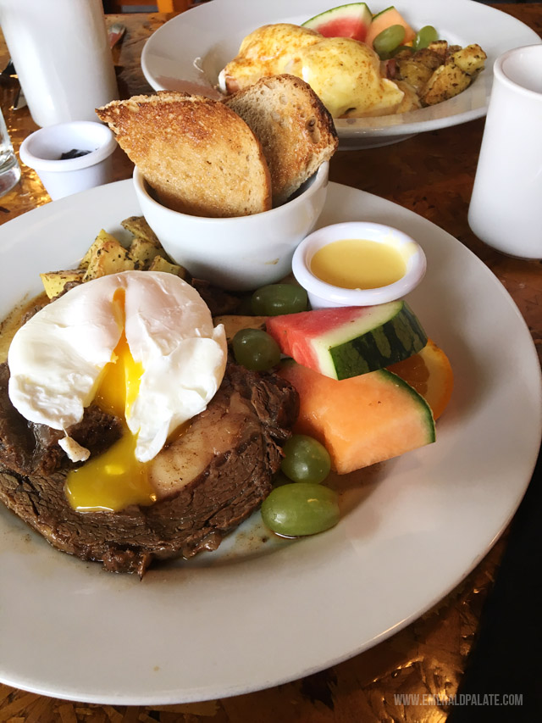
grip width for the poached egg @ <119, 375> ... 8.3 cm
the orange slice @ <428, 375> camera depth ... 33.3 cm
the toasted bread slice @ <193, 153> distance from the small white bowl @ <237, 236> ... 4.6 cm
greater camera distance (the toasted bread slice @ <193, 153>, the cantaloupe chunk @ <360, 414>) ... the toasted bread slice
